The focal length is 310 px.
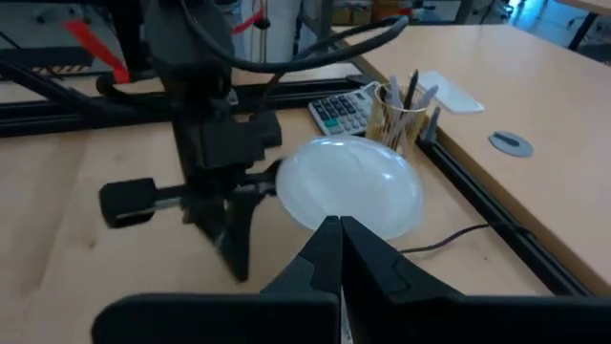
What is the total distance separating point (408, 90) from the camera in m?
0.467

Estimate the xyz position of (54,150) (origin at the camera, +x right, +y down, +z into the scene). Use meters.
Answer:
(-0.373, -0.033, 0.450)

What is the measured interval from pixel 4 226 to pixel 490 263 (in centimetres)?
56.3

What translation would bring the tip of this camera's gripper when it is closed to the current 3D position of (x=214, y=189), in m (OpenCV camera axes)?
(-0.092, -0.004, 0.158)

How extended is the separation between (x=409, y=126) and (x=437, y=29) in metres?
0.771

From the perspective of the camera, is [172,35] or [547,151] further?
[547,151]

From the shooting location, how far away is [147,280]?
1.042 feet

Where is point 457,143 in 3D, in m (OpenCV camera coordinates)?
(0.261, -0.051, 0.544)

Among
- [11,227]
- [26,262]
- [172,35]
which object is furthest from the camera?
[11,227]

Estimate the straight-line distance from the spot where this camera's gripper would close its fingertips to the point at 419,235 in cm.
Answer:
31.3

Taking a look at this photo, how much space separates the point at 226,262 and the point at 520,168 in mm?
489

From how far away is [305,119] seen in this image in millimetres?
559

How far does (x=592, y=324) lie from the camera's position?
0.035 m

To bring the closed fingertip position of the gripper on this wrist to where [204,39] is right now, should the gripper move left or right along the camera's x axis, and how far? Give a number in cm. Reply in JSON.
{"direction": "left", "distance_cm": 8.7}

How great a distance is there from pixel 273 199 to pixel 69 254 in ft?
0.765

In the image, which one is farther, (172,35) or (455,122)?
(455,122)

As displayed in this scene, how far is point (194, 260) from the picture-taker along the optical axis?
338mm

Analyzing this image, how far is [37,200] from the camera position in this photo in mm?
382

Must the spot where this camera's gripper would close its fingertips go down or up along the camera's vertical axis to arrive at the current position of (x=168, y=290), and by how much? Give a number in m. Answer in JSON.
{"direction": "down", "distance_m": 0.099}

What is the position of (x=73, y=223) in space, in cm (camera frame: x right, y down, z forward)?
(-27.8, 5.9, 36.1)

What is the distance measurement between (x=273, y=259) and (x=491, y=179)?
0.365 metres

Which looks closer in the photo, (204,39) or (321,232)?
(321,232)

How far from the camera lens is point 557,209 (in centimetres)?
44.0

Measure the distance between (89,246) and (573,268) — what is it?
573 millimetres

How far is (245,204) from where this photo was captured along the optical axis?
276mm

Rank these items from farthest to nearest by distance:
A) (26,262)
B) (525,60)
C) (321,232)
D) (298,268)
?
(525,60) > (26,262) > (321,232) > (298,268)

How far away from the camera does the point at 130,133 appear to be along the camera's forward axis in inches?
19.46
